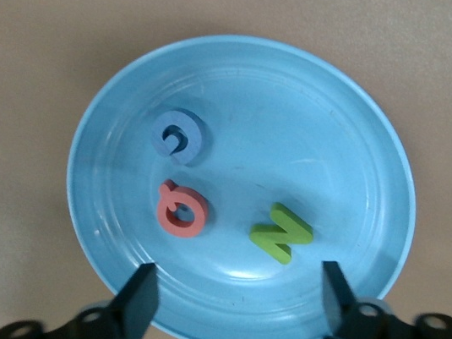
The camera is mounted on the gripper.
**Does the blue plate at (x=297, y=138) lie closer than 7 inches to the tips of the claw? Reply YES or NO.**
YES

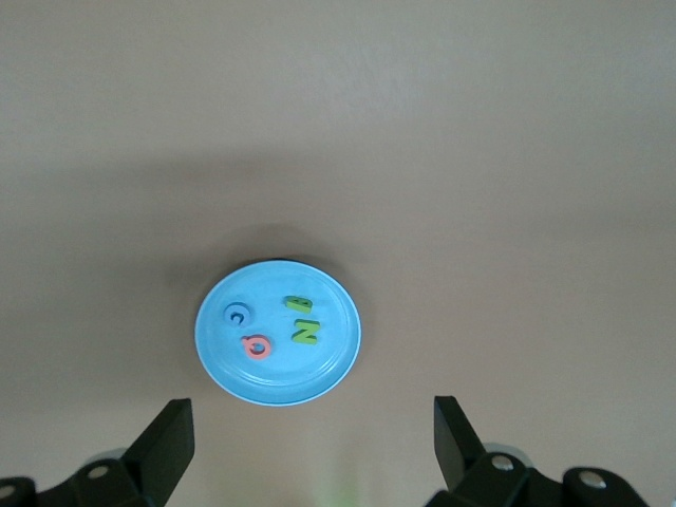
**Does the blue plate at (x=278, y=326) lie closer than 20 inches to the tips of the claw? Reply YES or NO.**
YES

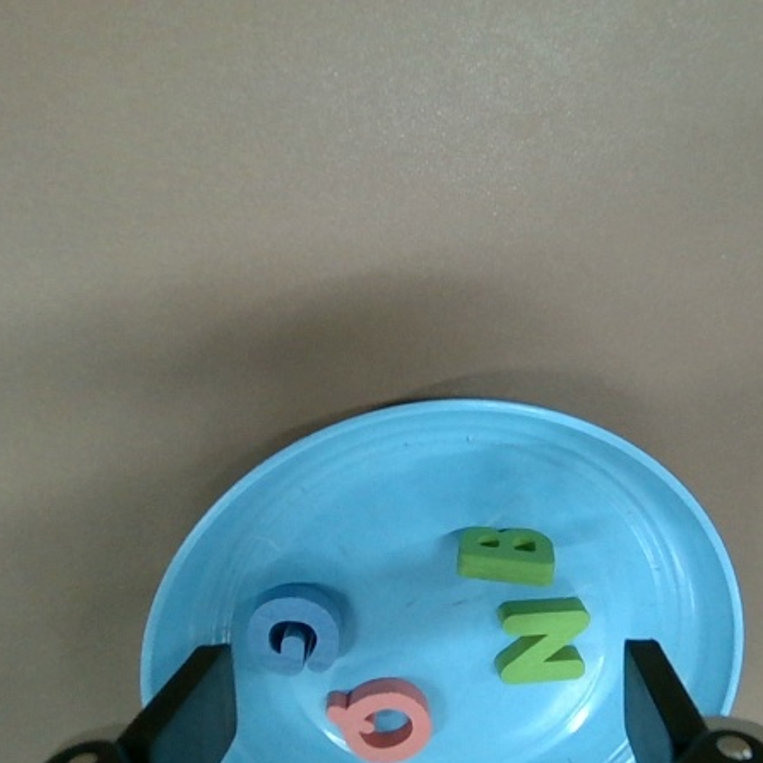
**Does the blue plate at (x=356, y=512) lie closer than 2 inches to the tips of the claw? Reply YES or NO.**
NO

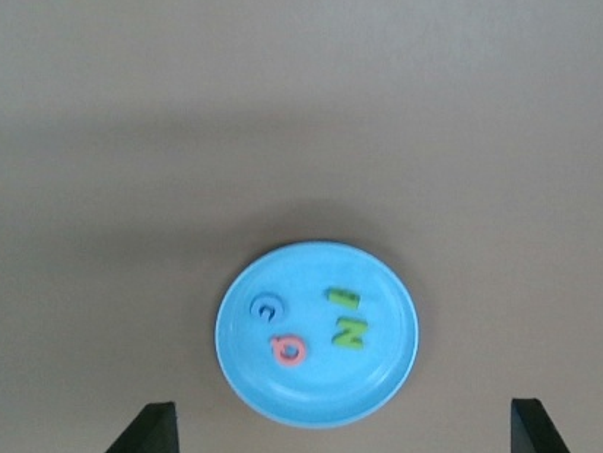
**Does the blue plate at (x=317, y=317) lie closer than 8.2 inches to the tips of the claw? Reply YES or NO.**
NO

